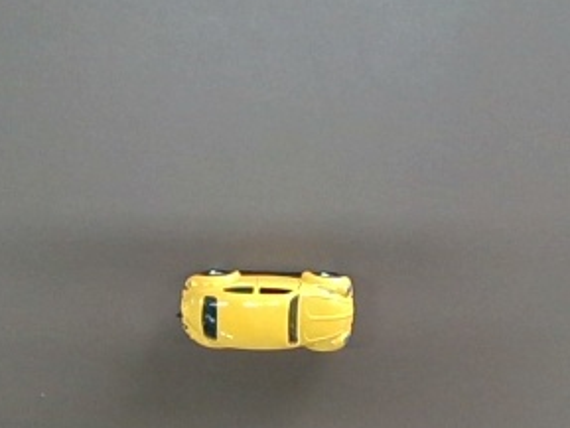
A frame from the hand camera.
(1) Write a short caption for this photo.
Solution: Toy car on a plain surface
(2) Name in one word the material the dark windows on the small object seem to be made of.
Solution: Plastic
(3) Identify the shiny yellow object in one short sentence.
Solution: It is a yellow toy car shaped like a Beetle.
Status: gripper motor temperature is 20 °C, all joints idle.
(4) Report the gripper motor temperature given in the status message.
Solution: 20 °C
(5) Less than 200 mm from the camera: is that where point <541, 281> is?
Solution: no
